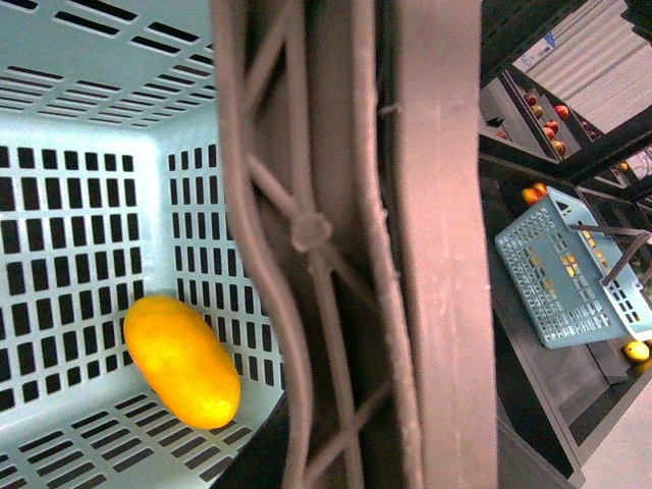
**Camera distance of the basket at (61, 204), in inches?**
11.0 in

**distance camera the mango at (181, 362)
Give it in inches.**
10.7 in

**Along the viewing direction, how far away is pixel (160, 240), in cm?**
32.0 cm

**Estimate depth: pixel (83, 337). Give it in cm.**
29.3 cm

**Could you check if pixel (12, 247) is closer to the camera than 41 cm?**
yes

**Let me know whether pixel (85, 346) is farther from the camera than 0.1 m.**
yes

